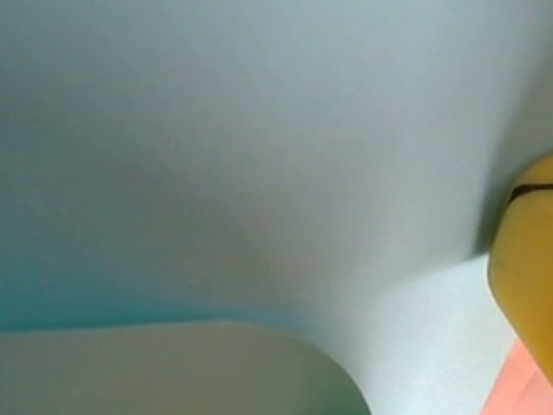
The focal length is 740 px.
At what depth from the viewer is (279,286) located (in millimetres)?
72

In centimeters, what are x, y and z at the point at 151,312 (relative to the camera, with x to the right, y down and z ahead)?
(-1.0, 0.9, 6.3)

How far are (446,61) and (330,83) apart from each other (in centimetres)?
1.7

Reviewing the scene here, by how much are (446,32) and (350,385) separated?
0.041 metres

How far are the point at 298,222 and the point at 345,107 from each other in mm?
11

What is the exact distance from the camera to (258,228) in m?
0.066

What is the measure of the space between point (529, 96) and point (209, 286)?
1.87 inches

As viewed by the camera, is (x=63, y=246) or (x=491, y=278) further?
(x=491, y=278)

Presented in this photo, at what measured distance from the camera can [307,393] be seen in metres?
0.082

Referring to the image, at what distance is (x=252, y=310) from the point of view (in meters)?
0.071

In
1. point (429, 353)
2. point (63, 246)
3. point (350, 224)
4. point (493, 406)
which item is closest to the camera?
point (63, 246)

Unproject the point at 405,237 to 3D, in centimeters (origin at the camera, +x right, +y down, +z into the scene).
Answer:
(1.5, 0.3, 8.2)

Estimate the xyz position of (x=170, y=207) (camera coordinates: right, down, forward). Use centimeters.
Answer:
(-0.8, 0.0, 5.9)

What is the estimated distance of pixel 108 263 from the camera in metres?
0.058

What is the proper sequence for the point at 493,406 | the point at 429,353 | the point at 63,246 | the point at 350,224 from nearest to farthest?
the point at 63,246, the point at 350,224, the point at 429,353, the point at 493,406

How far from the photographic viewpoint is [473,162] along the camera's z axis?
85 mm

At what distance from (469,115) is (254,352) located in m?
0.035

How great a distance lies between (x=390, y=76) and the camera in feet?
0.230

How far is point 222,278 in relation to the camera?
66mm

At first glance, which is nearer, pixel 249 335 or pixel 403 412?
pixel 249 335

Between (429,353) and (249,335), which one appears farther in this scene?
(429,353)

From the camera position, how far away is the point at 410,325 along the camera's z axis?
0.091 meters
